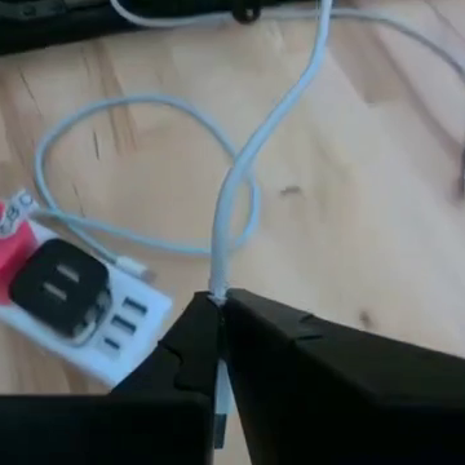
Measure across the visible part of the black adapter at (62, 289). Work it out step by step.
True size ≈ 3.1 cm
Edge pixels: (42, 321), (87, 253)
Size in pixels = √((87 - 42)² + (321 - 253)²) = 82 px
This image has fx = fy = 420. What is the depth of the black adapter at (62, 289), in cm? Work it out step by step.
Distance = focal length · true size / size in pixels = 420 · 3.1 / 82 = 15.9 cm
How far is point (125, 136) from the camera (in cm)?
29.1
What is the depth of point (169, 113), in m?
0.302
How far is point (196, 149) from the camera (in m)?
0.290
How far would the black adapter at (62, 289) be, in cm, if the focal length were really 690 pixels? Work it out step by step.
Distance = focal length · true size / size in pixels = 690 · 3.1 / 82 = 26.1 cm
